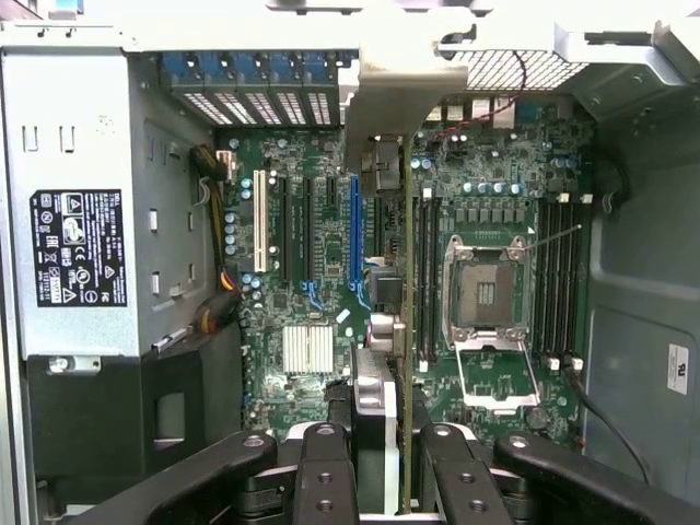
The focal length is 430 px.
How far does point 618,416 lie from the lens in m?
0.341

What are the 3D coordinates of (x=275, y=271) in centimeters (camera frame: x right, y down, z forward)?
(-6.5, 0.3, 38.1)

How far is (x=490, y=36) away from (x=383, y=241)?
18.9cm

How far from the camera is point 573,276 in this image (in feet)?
1.243

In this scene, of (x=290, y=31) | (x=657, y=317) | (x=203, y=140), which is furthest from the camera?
(x=203, y=140)

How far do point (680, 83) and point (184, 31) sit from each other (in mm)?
272

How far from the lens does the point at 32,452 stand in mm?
249

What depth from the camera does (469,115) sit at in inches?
14.09

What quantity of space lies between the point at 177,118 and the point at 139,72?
54 millimetres

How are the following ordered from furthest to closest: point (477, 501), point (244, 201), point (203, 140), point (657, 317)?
point (244, 201) → point (203, 140) → point (657, 317) → point (477, 501)

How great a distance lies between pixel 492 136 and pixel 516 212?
0.228 feet

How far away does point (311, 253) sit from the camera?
1.241ft

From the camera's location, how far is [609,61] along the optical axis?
237 mm

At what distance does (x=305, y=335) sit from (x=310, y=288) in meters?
0.044

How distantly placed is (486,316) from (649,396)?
0.428 ft

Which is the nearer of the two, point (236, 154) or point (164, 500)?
point (164, 500)

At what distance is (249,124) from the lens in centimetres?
36.1

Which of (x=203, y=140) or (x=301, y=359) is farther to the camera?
(x=301, y=359)

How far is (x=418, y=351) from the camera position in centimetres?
38.5

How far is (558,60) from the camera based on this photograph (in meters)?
0.270

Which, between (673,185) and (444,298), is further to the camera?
(444,298)

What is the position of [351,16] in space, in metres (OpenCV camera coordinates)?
(0.001, -0.129, 0.219)

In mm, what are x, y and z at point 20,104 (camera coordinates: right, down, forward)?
(-177, -88, 230)
